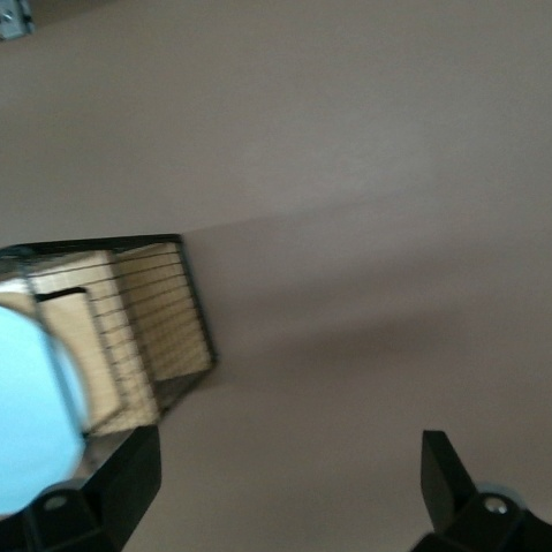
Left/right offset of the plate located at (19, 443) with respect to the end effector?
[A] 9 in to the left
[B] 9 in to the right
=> A
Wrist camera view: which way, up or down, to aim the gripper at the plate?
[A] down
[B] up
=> A
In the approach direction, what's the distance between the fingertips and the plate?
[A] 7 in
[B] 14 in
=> A
